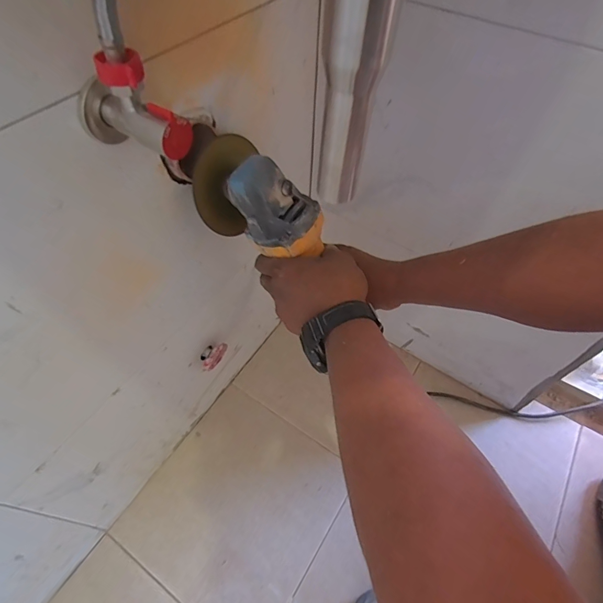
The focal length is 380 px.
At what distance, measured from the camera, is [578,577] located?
562 millimetres

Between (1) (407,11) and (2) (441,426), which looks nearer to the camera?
(2) (441,426)

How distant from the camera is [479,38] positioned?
1.219ft

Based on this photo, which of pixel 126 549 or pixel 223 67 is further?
pixel 126 549

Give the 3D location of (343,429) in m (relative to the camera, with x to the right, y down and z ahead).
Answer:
(0.030, 0.091, 0.272)

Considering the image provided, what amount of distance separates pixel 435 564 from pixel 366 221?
1.591 feet

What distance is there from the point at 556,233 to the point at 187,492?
0.618 m

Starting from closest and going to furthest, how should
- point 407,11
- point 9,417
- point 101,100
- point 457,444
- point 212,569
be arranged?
point 457,444, point 101,100, point 9,417, point 407,11, point 212,569

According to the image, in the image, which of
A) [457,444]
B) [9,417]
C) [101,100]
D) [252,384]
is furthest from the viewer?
[252,384]

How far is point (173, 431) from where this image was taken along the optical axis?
0.619 m

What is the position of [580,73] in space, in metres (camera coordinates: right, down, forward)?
(0.251, -0.205, 0.343)

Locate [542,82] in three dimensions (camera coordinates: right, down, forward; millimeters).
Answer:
(233, -212, 370)

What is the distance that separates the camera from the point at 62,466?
0.423 metres

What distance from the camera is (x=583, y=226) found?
294 millimetres

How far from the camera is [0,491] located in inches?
14.21

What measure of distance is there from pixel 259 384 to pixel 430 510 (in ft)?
1.852

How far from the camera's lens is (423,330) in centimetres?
71.0

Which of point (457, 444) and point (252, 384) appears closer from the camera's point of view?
point (457, 444)

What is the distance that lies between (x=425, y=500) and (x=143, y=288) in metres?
0.328

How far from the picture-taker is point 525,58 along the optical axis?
36.1cm

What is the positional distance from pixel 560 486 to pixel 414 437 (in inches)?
24.00

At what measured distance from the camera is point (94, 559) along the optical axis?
0.561 metres

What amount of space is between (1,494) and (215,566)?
1.117ft
